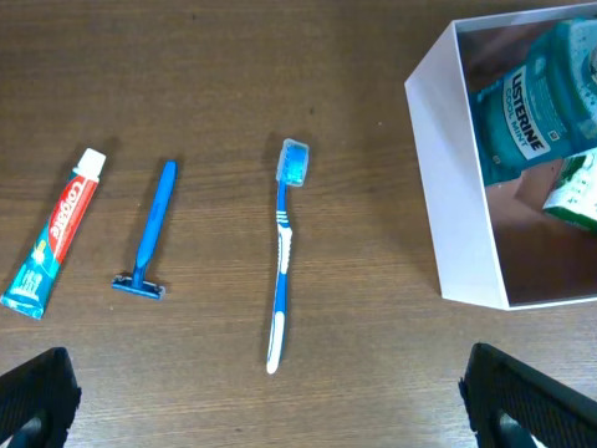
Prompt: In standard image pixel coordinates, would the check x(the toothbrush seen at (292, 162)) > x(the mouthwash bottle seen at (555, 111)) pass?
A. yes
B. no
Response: B

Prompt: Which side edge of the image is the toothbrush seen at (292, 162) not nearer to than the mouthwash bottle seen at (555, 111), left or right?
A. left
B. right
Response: B

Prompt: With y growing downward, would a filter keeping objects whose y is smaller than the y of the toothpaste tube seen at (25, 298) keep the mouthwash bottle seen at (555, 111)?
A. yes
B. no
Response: A

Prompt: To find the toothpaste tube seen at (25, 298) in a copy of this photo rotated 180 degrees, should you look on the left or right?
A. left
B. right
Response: B

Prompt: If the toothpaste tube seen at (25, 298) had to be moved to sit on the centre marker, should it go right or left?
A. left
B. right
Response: B

